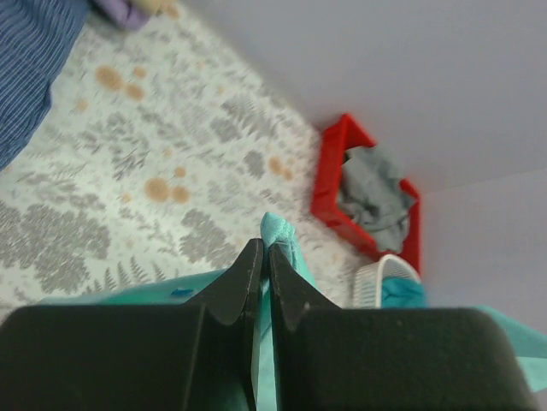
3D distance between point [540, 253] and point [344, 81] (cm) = 61.9
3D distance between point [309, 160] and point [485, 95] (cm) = 40.7
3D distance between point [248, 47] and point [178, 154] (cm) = 33.6
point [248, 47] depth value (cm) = 73.8
